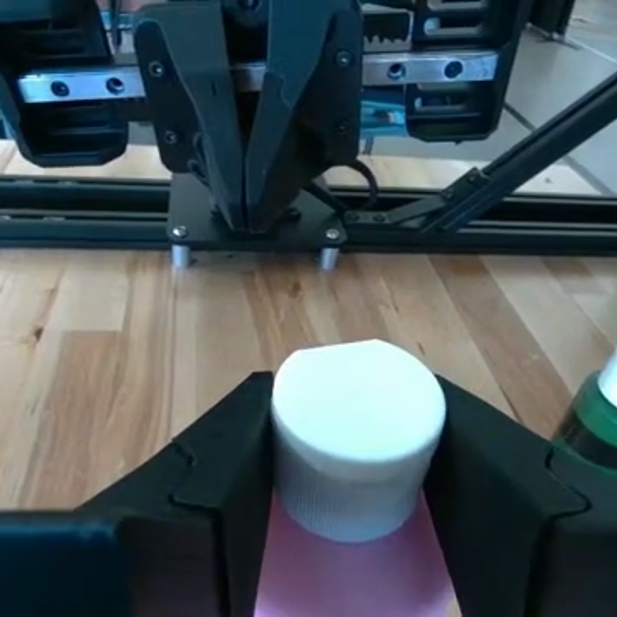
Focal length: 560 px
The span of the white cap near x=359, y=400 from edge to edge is 0.024 meters.
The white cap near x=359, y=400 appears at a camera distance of 0.085 meters.
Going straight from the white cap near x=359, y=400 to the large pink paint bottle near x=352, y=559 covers 0.026 meters.
